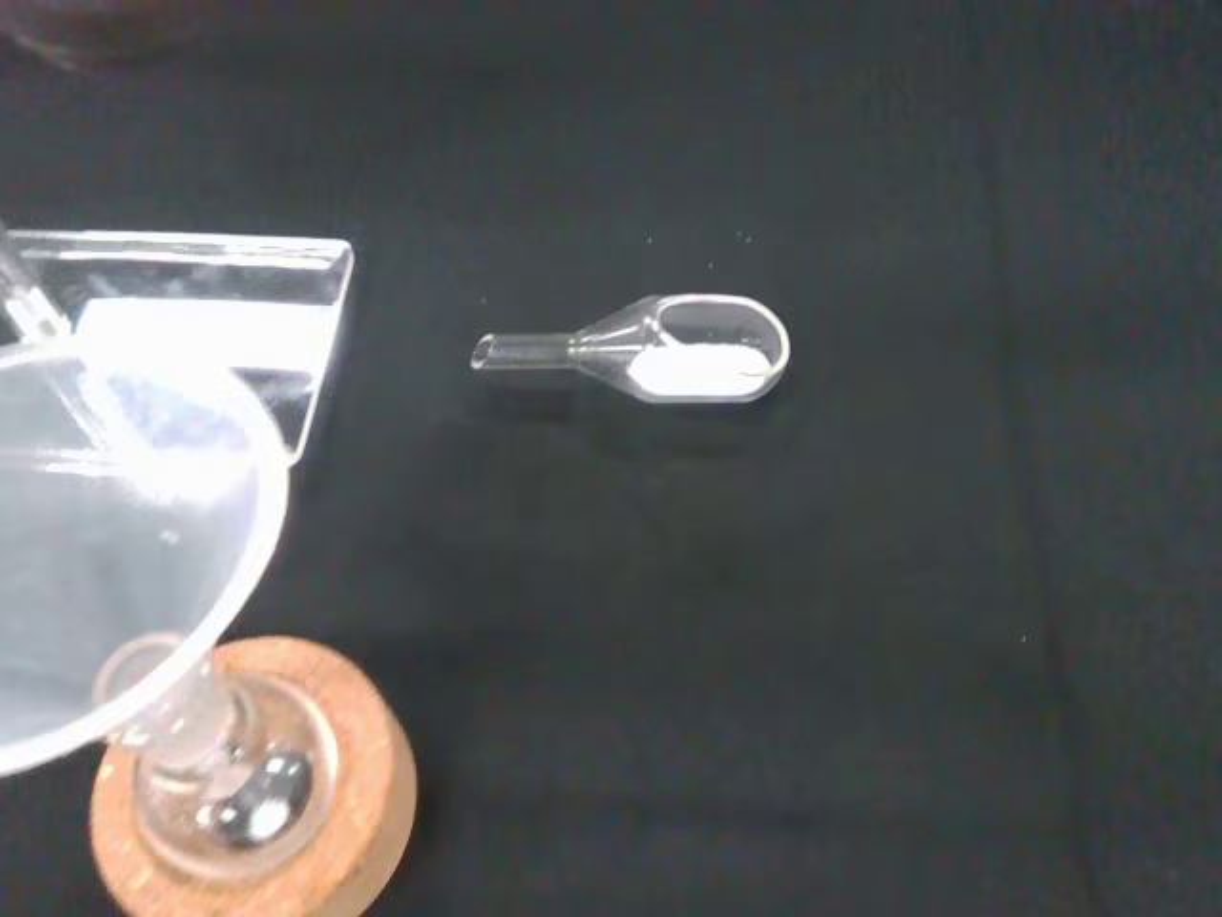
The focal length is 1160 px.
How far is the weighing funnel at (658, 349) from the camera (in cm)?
39.7
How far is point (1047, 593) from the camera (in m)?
0.35
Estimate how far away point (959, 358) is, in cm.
39.7
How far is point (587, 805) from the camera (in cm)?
32.7
